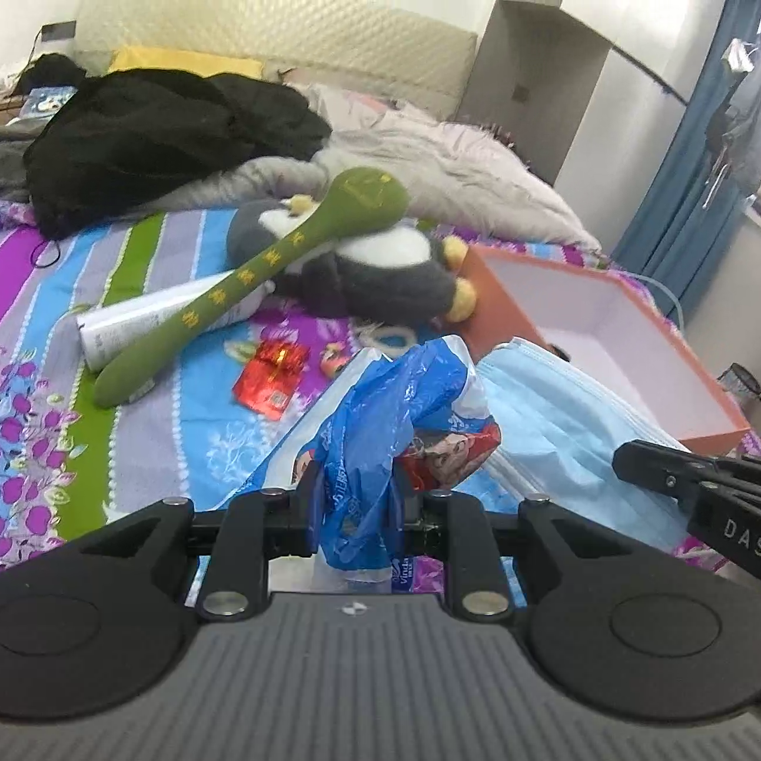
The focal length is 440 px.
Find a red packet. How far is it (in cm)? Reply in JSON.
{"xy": [272, 376], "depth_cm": 43.9}
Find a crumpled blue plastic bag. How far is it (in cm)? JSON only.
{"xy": [387, 405], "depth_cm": 16.9}
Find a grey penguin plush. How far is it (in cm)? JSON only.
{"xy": [369, 265], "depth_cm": 50.5}
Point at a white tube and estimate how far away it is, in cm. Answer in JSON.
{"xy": [151, 321], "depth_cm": 40.5}
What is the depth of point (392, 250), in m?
0.516
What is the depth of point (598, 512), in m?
0.197
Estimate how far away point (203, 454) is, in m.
0.360
